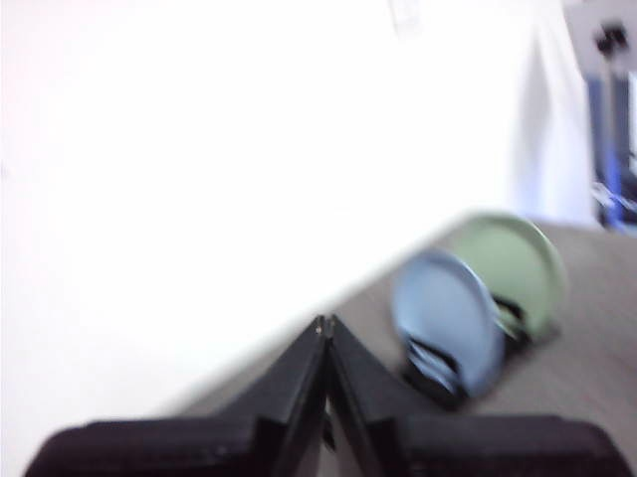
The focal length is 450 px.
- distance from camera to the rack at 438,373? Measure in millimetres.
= 678
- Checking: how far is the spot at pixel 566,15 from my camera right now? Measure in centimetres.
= 124.9
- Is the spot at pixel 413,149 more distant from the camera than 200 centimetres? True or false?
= False.
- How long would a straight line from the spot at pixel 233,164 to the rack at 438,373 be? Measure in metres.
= 0.498
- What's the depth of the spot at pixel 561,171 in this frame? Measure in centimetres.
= 146.2
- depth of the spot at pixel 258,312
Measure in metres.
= 0.913
